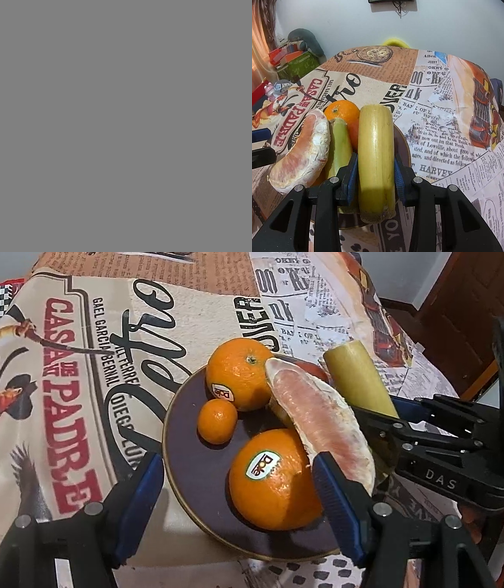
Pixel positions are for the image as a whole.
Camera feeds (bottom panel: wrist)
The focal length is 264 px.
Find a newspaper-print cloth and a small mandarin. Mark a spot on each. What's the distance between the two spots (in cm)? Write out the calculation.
Newspaper-print cloth: at (67, 412), depth ≈ 19.1 cm
Small mandarin: at (217, 421), depth ≈ 18.7 cm
Offset in the image plane ≈ 13.2 cm
Depth offset = 19.1 - 18.7 = 0.4 cm
Distance = √(offset in the image plane² + depth offset²) = √(13.2² + 0.4²) = 13.2 cm
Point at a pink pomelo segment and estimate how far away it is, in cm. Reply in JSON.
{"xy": [320, 425], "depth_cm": 14.6}
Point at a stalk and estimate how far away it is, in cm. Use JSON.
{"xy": [359, 377], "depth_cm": 18.6}
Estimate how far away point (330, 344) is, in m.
0.349
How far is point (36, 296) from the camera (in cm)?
22.9
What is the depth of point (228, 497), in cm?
17.3
